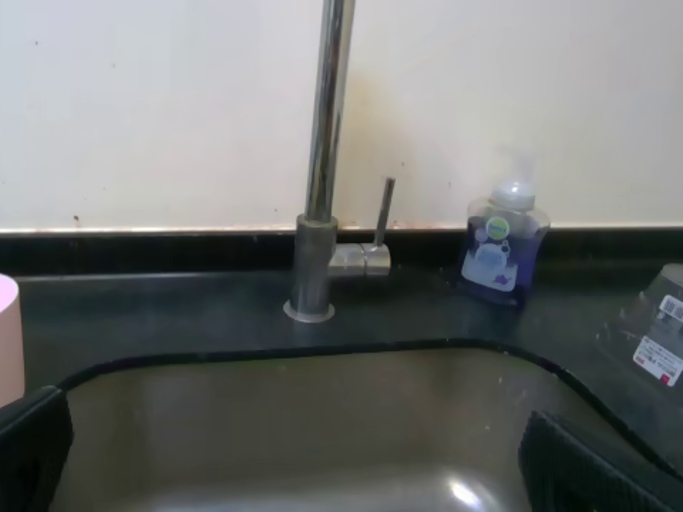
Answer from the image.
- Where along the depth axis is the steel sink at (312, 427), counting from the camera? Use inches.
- 16.2 in.
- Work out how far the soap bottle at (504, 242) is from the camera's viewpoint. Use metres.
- 0.495 m.
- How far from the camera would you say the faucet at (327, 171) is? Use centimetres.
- 40.2 cm.
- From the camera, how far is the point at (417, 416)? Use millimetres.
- 439 mm.
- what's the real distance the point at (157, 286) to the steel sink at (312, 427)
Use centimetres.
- 20.8 cm.
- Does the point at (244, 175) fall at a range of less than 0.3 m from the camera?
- No.
